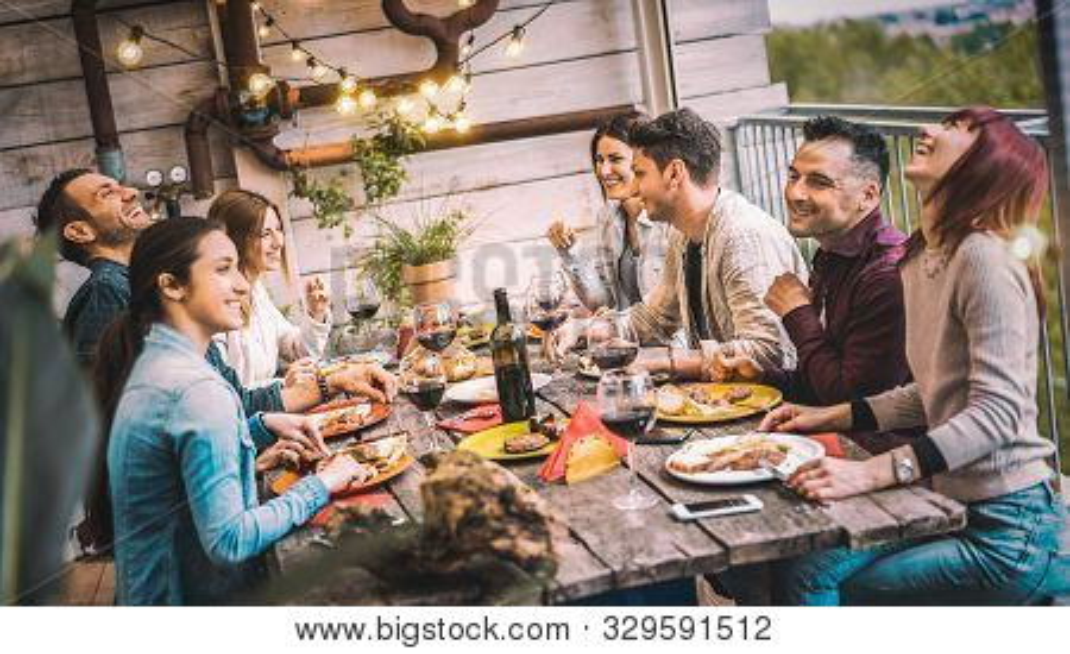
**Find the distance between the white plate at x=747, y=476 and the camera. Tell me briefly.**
The white plate at x=747, y=476 lies at roughly 2.70 meters from the camera.

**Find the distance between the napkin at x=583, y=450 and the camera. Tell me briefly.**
The napkin at x=583, y=450 lies at roughly 2.89 meters from the camera.

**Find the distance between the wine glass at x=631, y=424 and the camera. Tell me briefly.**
The wine glass at x=631, y=424 lies at roughly 2.79 meters from the camera.

